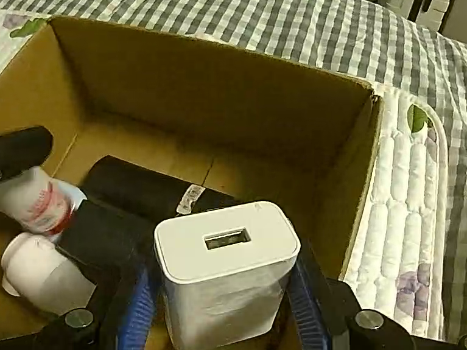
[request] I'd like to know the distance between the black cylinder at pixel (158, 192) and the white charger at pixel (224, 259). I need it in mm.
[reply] 161 mm
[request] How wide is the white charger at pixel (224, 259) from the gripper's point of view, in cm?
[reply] 4 cm
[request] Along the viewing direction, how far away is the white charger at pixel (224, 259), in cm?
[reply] 10 cm
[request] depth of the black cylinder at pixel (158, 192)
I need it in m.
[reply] 0.25 m
